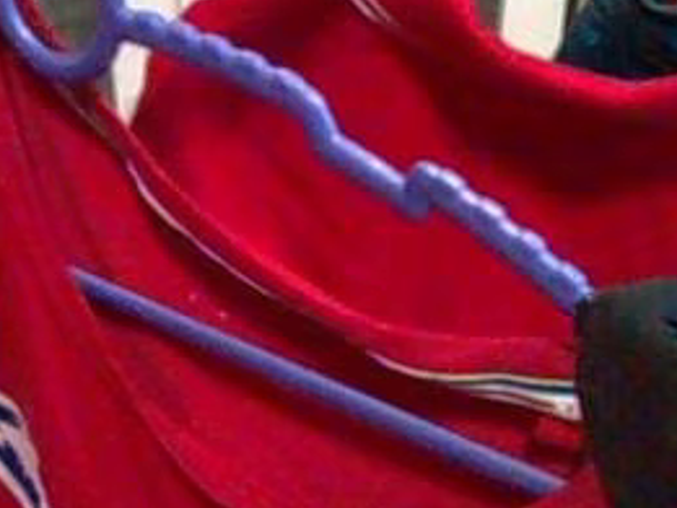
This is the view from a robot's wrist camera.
Say whether the point at x=434, y=133 sits closer to the lens than the point at x=341, y=470 does.
No.
Let me know the depth of the point at x=548, y=449. (in centimetres) Number only.
22.6
What's the distance between the point at x=354, y=475 and the point at x=408, y=53 (centimetres)? Number only.
11.4
What's the depth to the point at x=354, y=475 (centimetres)? Number only.
25.5
Camera-to-point at x=408, y=53 range (centimetres)? Number only.
29.0
Could you check if the point at x=86, y=377 is closer to the camera than 10 centimeters?
No.
How far into the scene is the point at x=237, y=423, counting from the camera (centimetres)? Number only.
26.3
